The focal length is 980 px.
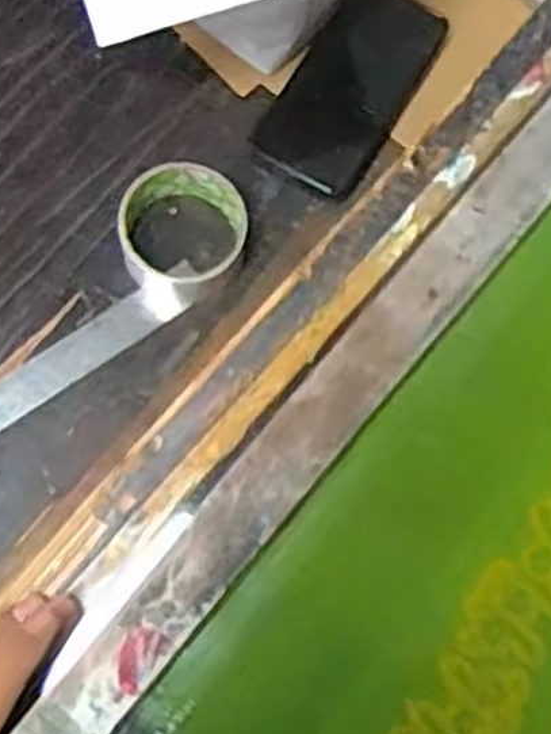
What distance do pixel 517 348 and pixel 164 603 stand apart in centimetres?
22.2

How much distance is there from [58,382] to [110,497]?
0.590 ft

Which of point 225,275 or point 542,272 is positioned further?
point 225,275

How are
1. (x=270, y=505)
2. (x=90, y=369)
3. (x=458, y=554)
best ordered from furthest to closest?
(x=90, y=369) → (x=458, y=554) → (x=270, y=505)

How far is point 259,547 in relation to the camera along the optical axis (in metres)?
0.43

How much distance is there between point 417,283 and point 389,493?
0.10m

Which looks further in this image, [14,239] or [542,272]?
[14,239]

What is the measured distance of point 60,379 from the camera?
2.100ft

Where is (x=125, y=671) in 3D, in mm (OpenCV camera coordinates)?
(-63, 122, 420)

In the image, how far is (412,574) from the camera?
0.49 meters

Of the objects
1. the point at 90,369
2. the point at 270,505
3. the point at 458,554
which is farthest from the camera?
the point at 90,369

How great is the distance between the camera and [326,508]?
0.48 meters

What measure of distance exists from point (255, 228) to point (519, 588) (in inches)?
11.64

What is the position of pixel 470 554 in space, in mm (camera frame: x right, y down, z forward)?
(91, 86, 495)

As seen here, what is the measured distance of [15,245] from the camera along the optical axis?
66.2cm

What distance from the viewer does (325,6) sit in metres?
0.67

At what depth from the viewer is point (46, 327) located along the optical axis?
0.65 meters

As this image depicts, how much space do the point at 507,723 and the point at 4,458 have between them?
1.089 feet

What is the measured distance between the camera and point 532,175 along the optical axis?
474mm

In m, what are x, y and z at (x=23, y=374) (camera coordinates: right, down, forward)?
(-0.166, 0.005, 0.639)

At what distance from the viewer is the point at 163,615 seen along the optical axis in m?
0.42

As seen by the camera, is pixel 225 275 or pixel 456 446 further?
pixel 225 275

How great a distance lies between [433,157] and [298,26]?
7.97 inches
